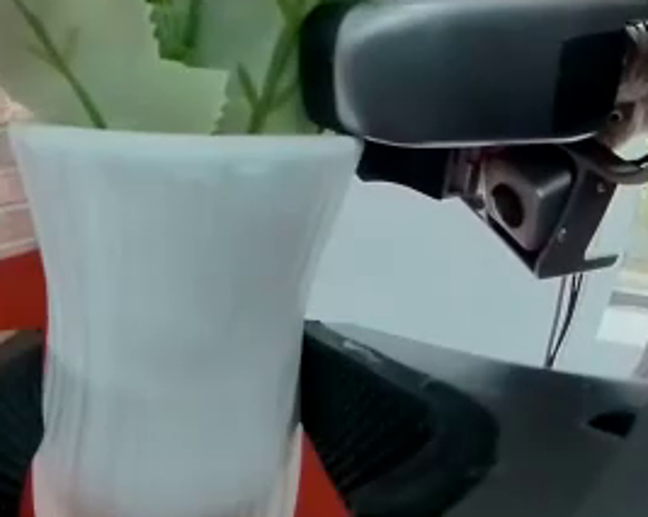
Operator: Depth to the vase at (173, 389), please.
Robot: Maybe 0.07 m.
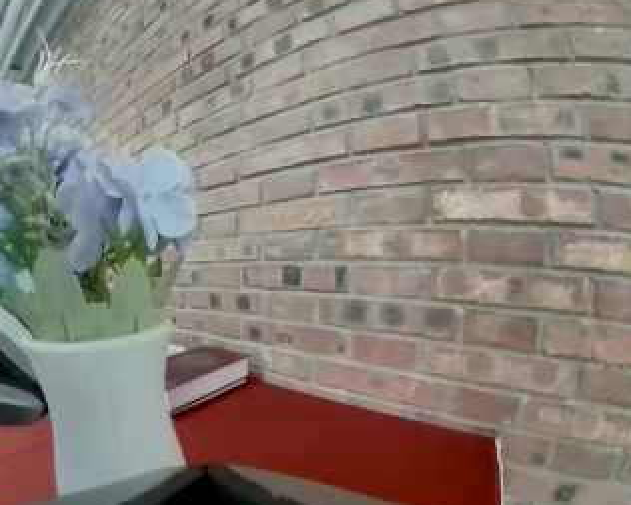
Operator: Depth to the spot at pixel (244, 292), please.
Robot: Maybe 0.63 m.
